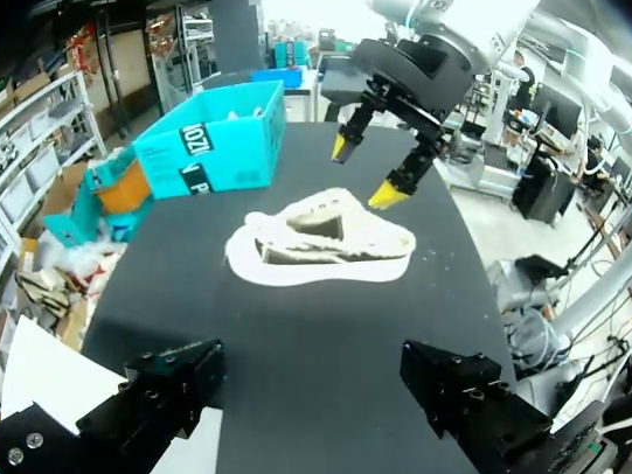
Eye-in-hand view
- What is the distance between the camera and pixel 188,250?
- 38.8 centimeters
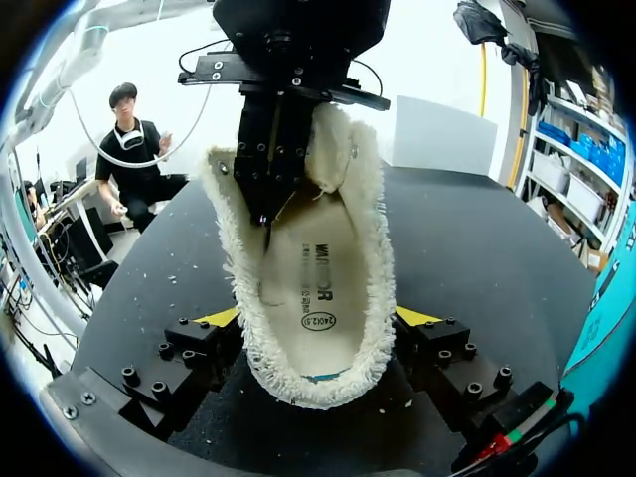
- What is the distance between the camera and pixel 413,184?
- 30.3 centimeters
